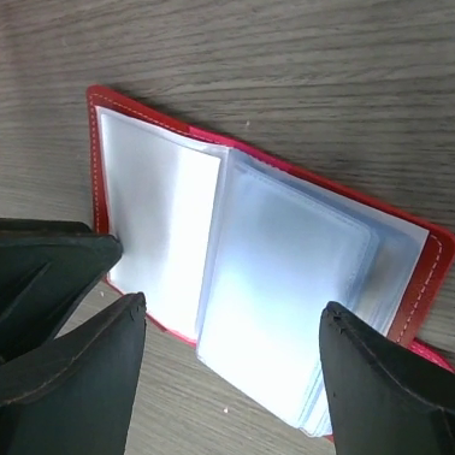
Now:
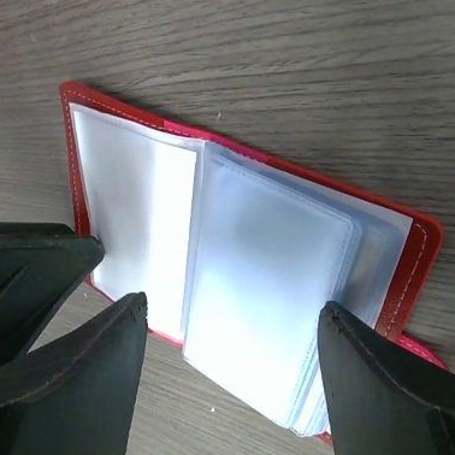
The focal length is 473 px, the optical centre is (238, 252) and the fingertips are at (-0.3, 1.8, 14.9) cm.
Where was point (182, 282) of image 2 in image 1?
[199, 282]
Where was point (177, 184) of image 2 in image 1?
[202, 189]
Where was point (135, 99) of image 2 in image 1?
[163, 105]
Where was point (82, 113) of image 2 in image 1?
[109, 117]
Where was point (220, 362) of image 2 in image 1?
[238, 364]
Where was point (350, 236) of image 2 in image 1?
[367, 245]
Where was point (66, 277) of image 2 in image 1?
[86, 275]
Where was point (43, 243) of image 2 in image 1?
[66, 241]
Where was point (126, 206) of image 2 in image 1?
[147, 207]
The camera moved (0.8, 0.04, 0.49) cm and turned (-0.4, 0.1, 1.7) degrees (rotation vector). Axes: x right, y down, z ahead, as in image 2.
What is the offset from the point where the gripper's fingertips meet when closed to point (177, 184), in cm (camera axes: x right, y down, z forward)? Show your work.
In image 1: (202, 189)
Lens distortion: small
Corrected for the turn = (202, 189) rotated by (0.4, -0.1, -1.7) degrees = (199, 187)
Shift in x = 199 - 177 = 22 px
Pixels from centre = 199 - 238 = -39 px
Depth = (focal length * move right - pixels from centre * move ahead) / shift = (473 * 0.8 - (-39) * 0.49) / 22 = (378.4 - (-19.11)) / 22 = 397.51 / 22 = 18.1 cm
Right of the camera = (x - centre x) * depth / focal length = (177 - 238) * 18.1 / 473 = -2.3 cm
Down from the camera = (y - centre y) * depth / focal length = (184 - 252) * 18.1 / 473 = -2.6 cm
Offset = (right, down, depth) - fingertips = (-2.3, -2.6, 18.1) - (-0.3, 1.8, 14.9) = (-2.0, -4.4, 3.2) cm
Is that point where the fingertips would close? no
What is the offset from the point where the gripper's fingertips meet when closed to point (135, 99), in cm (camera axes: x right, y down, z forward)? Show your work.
In image 1: (163, 105)
Lens distortion: small
Corrected for the turn = (163, 105) rotated by (0.4, -0.1, -1.7) degrees = (158, 104)
Shift in x = 158 - 135 = 23 px
Pixels from centre = 158 - 238 = -80 px
Depth = (focal length * move right - pixels from centre * move ahead) / shift = (473 * 0.8 - (-80) * 0.49) / 23 = (378.4 - (-39.2)) / 23 = 417.6 / 23 = 18.2 cm
Right of the camera = (x - centre x) * depth / focal length = (135 - 238) * 18.2 / 473 = -4.0 cm
Down from the camera = (y - centre y) * depth / focal length = (99 - 252) * 18.2 / 473 = -5.9 cm
Offset = (right, down, depth) - fingertips = (-4.0, -5.9, 18.2) - (-0.3, 1.8, 14.9) = (-3.7, -7.7, 3.3) cm
Is that point where the fingertips would close? no
